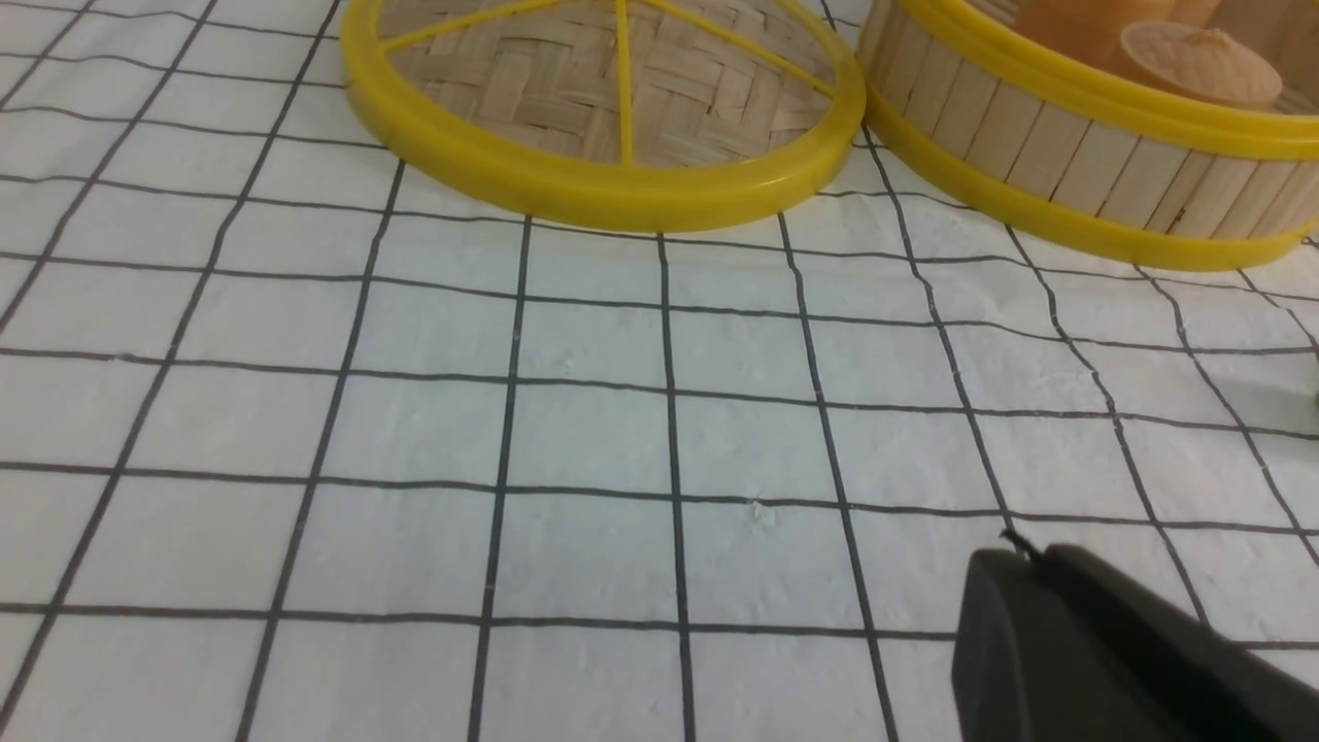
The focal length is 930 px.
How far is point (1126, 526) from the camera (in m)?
0.268
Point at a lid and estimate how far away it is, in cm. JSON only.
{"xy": [607, 104], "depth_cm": 34.5}
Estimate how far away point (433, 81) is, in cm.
34.6
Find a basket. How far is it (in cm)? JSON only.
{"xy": [1072, 156], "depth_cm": 34.9}
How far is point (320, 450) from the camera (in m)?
0.246
